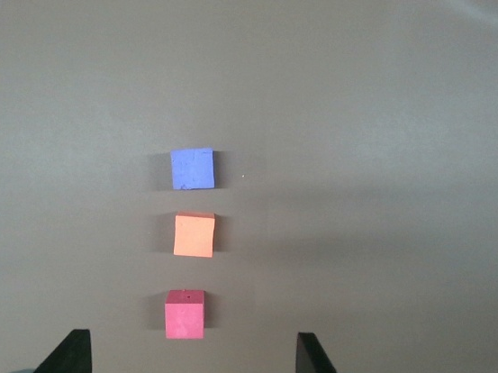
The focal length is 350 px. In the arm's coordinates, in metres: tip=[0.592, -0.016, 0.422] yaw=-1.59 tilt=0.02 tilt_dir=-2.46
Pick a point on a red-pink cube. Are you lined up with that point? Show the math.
Red-pink cube: pixel (184, 304)
Where the gripper would land: (206, 236)
Error right in the picture ≈ -0.038 m
Error up in the picture ≈ -0.108 m
Picture right, in the arm's axes = (cos(yaw), sin(yaw)) = (cos(-1.59), sin(-1.59)) = (-0.019, -1.000)
Picture up, in the arm's axes = (-sin(yaw), cos(yaw)) = (1.000, -0.019)
Move = error right × picture right + error up × picture up = -0.038 × (-0.019, -1.000) + (-0.108) × (1.000, -0.019) = (-0.107, 0.040) m
New position = tip + move = (0.592, -0.016) + (-0.107, 0.040) = (0.485, 0.024) m
Length of the move = √((-0.107)² + 0.040²) = 0.114 m
Lined up (within 0.02 m)? 0.114 ≥ 0.02, so no
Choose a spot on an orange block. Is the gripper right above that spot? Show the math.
Orange block: pixel (194, 227)
Where the gripper would land: (206, 236)
Error right in the picture ≈ -0.019 m
Error up in the picture ≈ 0.014 m
Picture right, in the arm's axes = (cos(yaw), sin(yaw)) = (cos(-1.59), sin(-1.59)) = (-0.019, -1.000)
Picture up, in the arm's axes = (-sin(yaw), cos(yaw)) = (1.000, -0.019)
Move = error right × picture right + error up × picture up = -0.019 × (-0.019, -1.000) + 0.014 × (1.000, -0.019) = (0.014, 0.019) m
New position = tip + move = (0.592, -0.016) + (0.014, 0.019) = (0.606, 0.003) m
Length of the move = √(0.014² + 0.019²) = 0.024 m
Lined up (within 0.02 m)? 0.024 ≥ 0.02, so no
